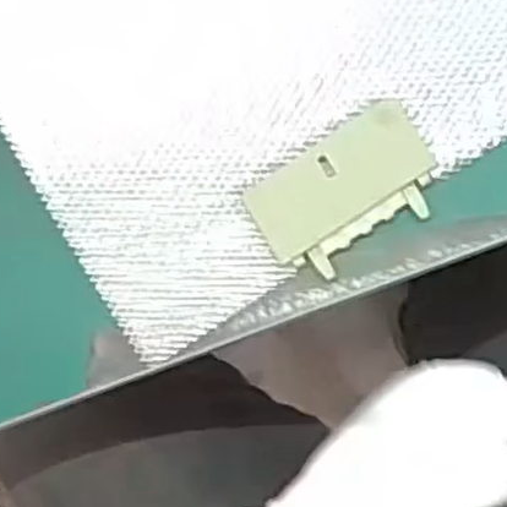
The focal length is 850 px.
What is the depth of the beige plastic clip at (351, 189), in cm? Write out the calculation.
Opposite edges: (267, 247), (426, 141)
Actual span ≈ 9.0 cm
Span in pixels = sqrt((426 - 267)^2 + (247 - 141)^2) = 191 px
Distance = focal length * actual span / span in pixels = 850 * 9.0 / 191 = 40.1 cm
